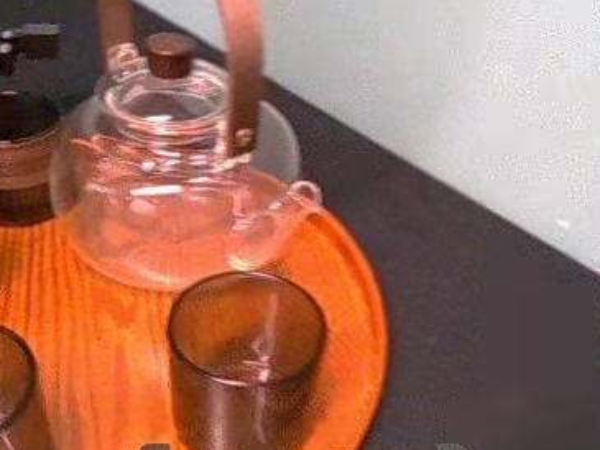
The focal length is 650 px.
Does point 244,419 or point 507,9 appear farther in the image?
point 507,9

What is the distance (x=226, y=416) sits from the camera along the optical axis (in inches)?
9.68

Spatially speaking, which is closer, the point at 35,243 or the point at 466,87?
the point at 35,243

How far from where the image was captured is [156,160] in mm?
325

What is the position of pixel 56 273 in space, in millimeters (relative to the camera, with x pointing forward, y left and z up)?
(362, 138, -28)

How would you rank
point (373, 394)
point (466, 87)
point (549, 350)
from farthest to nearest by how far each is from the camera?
point (466, 87) → point (549, 350) → point (373, 394)

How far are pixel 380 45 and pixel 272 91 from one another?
0.125 m

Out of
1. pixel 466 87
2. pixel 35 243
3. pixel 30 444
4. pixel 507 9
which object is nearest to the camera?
pixel 30 444

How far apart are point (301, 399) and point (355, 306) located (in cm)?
11.2

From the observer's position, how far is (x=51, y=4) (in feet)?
2.394

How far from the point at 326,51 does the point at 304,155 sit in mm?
107

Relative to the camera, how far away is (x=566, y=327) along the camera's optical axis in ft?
1.203

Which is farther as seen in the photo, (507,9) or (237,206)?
(507,9)

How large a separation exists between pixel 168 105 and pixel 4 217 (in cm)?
13.4

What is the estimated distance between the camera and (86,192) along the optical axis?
33.5 centimetres

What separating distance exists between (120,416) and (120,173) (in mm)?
121

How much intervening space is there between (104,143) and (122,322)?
94 millimetres

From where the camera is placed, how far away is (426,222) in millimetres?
442

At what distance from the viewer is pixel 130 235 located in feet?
1.086

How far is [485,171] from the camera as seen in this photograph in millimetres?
466

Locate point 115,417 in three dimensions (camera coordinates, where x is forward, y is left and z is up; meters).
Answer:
(0.287, 0.084, -0.088)

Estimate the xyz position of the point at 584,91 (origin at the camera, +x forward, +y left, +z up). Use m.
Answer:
(0.394, -0.169, 0.079)

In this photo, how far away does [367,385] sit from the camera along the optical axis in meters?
0.313
